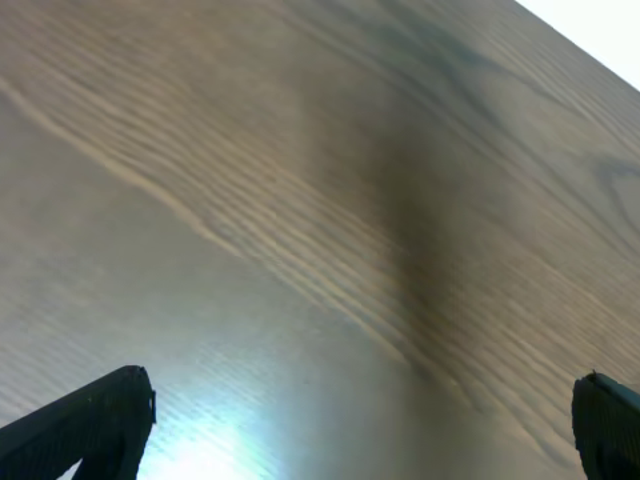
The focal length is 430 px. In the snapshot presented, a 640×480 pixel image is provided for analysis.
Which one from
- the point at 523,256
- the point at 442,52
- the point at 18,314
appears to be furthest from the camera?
the point at 442,52

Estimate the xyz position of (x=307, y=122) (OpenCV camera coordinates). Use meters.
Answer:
(-0.010, -0.100, 0.372)

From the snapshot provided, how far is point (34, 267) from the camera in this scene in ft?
1.115

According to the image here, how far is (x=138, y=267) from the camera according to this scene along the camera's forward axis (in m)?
0.344

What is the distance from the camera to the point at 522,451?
341 millimetres

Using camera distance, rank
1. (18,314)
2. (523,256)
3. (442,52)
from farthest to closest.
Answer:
(442,52) → (523,256) → (18,314)

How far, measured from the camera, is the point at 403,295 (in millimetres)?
355

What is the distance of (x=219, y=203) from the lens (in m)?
0.356

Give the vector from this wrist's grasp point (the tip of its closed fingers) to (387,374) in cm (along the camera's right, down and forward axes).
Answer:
(4.6, 7.4, 24.9)

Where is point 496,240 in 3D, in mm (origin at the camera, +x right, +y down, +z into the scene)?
(156, 1, 367)

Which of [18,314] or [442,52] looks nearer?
[18,314]

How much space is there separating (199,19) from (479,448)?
428mm

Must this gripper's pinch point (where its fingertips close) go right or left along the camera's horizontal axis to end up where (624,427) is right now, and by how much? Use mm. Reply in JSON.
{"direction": "right", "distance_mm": 45}

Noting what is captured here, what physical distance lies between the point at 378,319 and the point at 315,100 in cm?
19.3

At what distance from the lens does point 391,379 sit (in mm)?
343

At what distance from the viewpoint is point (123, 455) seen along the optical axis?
9.0cm

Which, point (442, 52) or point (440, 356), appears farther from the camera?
point (442, 52)

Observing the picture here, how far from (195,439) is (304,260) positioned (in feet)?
0.508

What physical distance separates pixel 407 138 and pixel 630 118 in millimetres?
232

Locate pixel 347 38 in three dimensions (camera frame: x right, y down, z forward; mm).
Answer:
(25, -181, 387)

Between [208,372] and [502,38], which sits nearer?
[208,372]

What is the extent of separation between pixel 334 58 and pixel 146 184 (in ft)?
0.627

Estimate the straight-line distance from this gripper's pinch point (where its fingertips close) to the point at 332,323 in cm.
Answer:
25.5

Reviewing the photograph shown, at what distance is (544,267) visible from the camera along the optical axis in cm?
36.7

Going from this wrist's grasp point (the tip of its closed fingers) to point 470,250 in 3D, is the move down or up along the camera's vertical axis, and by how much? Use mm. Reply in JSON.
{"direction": "up", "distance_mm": 25}

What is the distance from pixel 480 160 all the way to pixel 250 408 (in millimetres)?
284

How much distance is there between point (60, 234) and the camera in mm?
345
